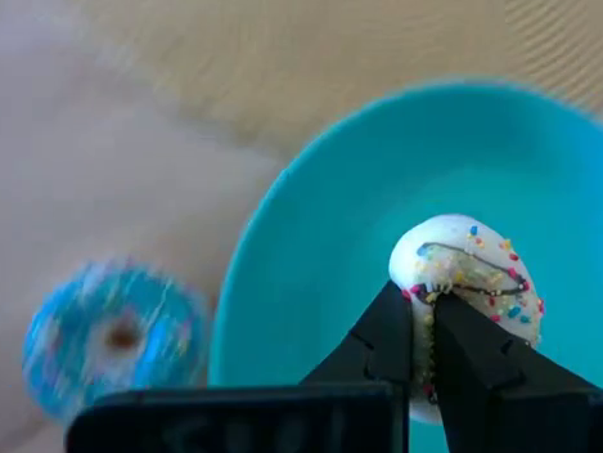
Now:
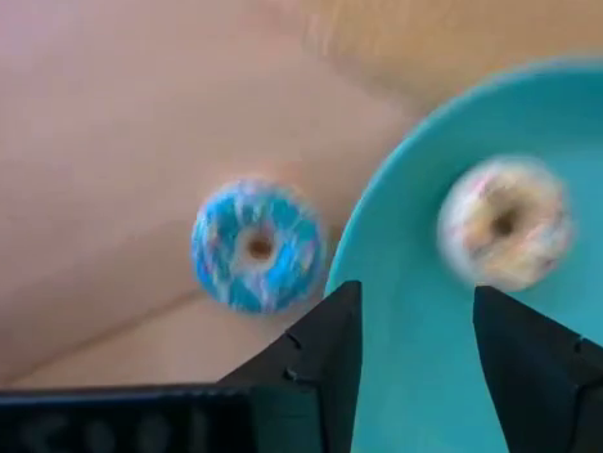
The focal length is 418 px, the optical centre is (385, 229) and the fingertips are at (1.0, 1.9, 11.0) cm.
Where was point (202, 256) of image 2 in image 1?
[39, 370]
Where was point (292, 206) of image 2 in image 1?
[155, 281]
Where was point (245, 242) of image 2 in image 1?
[102, 336]
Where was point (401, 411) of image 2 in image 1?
out of view
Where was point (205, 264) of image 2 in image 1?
[43, 379]
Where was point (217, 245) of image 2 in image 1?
[60, 348]
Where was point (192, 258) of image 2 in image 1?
[24, 376]
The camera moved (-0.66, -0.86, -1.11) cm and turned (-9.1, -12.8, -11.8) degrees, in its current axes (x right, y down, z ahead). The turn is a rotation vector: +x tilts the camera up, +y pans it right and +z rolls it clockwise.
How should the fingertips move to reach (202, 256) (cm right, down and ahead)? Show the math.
In image 1: (39, 370)
Lens distortion: small
Corrected for the turn = (39, 370) rotated by (9.1, 12.8, 11.8) degrees = (168, 233)
Disparity in x = 168 - 202 = -34 px
Pixels from centre = 168 - 385 = -217 px
Depth = (focal length * move right - pixels from centre * move ahead) / disparity = (418 * (-0.66) - (-217) * (-1.11)) / (-34) = (-275.88 - 240.87) / (-34) = -516.75 / (-34) = 15.2 cm
Right of the camera = (x - centre x) * depth / focal length = (202 - 385) * 15.2 / 418 = -6.7 cm
Down from the camera = (y - centre y) * depth / focal length = (256 - 229) * 15.2 / 418 = 1.0 cm
Offset = (right, down, depth) - fingertips = (-6.7, 1.0, 15.2) - (1.0, 1.9, 11.0) = (-7.7, -0.9, 4.2) cm
If I closed now, would that point be between the fingertips? no
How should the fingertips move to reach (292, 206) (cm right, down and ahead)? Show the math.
In image 1: (155, 281)
Lens distortion: small
Corrected for the turn = (155, 281) rotated by (9.1, 12.8, 11.8) degrees = (266, 178)
Disparity in y = 178 - 206 = -28 px
Pixels from centre = 178 - 229 = -51 px
Depth = (focal length * move down - pixels from centre * move ahead) / disparity = (418 * (-0.86) - (-51) * (-1.11)) / (-28) = (-359.48 - 56.61) / (-28) = -416.09 / (-28) = 14.9 cm
Right of the camera = (x - centre x) * depth / focal length = (292 - 385) * 14.9 / 418 = -3.3 cm
Down from the camera = (y - centre y) * depth / focal length = (206 - 229) * 14.9 / 418 = -0.8 cm
Offset = (right, down, depth) - fingertips = (-3.3, -0.8, 14.9) - (1.0, 1.9, 11.0) = (-4.3, -2.7, 3.9) cm
If I closed now, would that point be between the fingertips? no
